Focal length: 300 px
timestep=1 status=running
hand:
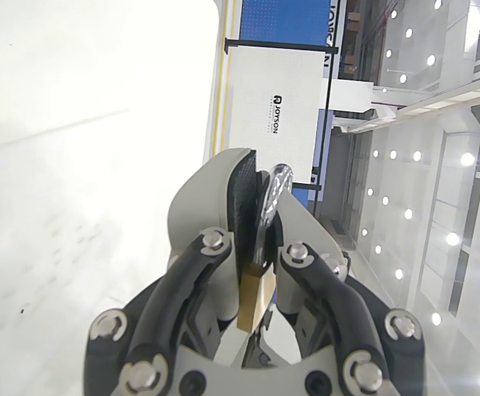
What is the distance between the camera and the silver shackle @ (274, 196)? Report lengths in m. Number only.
0.11
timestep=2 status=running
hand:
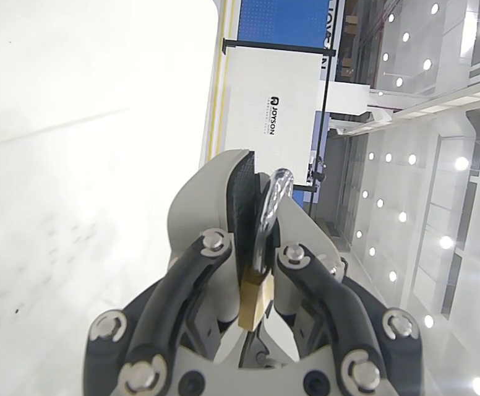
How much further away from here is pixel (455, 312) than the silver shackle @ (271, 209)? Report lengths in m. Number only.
3.89
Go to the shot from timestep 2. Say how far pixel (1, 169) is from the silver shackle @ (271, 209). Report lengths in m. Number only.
0.19
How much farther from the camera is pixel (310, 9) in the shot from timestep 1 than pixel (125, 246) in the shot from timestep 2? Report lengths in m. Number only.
2.34
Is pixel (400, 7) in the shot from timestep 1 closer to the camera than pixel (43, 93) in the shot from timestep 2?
no
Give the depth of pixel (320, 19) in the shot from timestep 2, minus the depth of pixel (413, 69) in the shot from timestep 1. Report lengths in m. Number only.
-1.99
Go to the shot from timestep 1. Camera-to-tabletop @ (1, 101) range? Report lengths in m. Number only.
0.19
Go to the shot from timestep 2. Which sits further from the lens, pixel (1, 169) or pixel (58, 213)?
pixel (58, 213)
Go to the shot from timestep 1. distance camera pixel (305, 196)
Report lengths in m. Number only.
3.29
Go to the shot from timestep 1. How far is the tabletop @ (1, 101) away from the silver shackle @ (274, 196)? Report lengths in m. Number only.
0.19
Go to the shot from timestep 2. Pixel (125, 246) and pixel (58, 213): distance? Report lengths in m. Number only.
0.14
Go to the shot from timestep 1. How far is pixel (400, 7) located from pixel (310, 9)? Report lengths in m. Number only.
3.66
